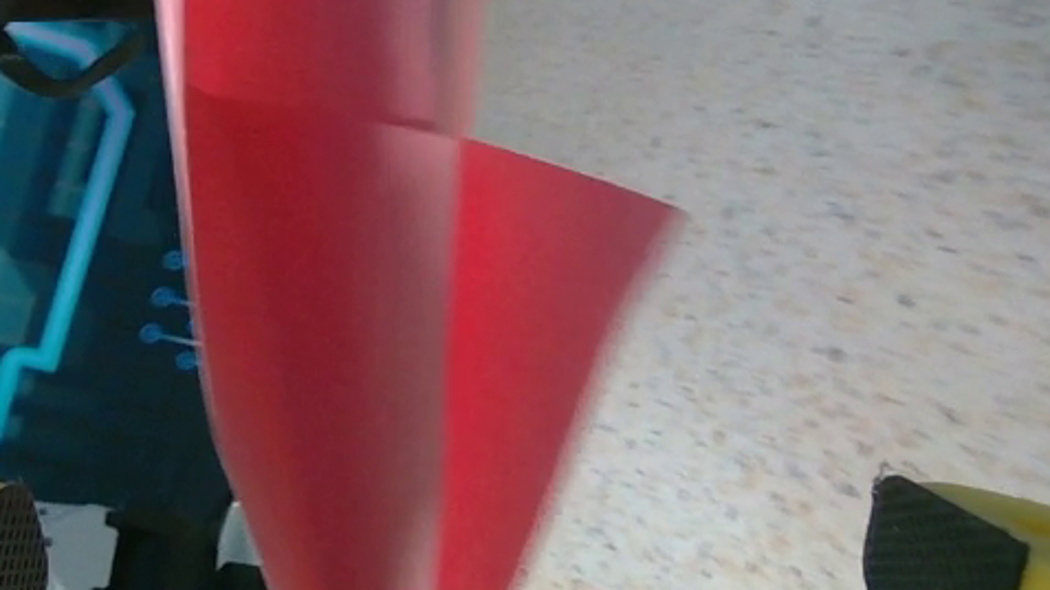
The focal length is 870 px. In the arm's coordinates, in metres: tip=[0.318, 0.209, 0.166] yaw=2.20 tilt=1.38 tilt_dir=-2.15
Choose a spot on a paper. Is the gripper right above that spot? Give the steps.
Paper: at (408, 287)
Where the gripper would land: (456, 527)
Gap right in the image ≈ 0.012 m, after correcting for the viewing angle (in raw pixels, the point is left of the landing spot)
Gap up in the image ≈ 0.021 m
Image right, in the arm's axes = (cos(yaw), sin(yaw)) = (cos(2.20), sin(2.20)) = (-0.589, 0.808)
Image up, in the arm's axes = (-sin(yaw), cos(yaw)) = (-0.808, -0.589)
Move = gap right × image right + gap up × image up = 0.012 × (-0.589, 0.808) + 0.021 × (-0.808, -0.589) = (-0.024, -0.003) m
New position = tip + move = (0.318, 0.209) + (-0.024, -0.003) = (0.294, 0.206) m
Distance to move = √((-0.024)² + (-0.003)²) = 0.024 m
Lined up (within 0.02 m)? 0.024 ≥ 0.02, so no
